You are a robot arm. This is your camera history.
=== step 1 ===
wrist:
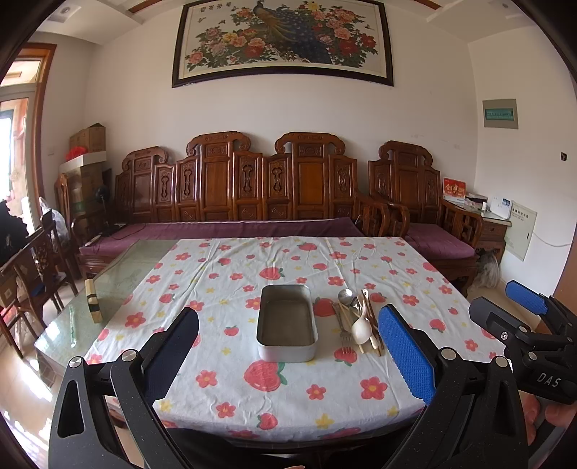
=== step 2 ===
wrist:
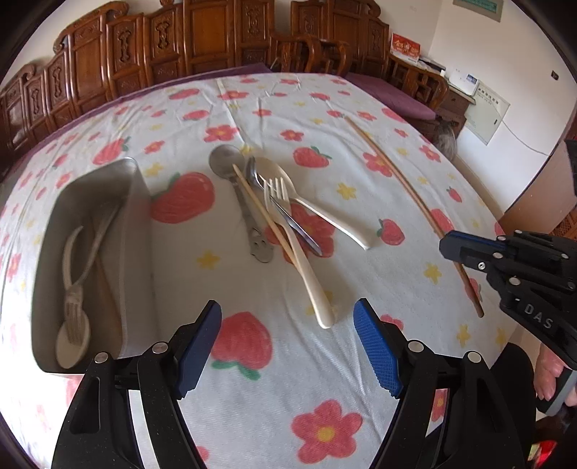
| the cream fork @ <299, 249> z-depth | 19.2 centimetres |
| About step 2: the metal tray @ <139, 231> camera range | 16.2 centimetres |
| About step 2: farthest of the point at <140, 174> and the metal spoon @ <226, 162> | the metal spoon @ <226, 162> |
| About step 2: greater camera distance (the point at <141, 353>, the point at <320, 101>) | the point at <320, 101> |
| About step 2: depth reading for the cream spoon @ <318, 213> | 22.6 centimetres |
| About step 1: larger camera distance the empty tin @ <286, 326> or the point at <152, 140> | the point at <152, 140> |
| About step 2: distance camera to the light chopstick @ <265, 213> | 21.6 centimetres |
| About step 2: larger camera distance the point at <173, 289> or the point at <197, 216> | the point at <197, 216> |
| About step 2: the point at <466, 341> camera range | 16.3 centimetres |
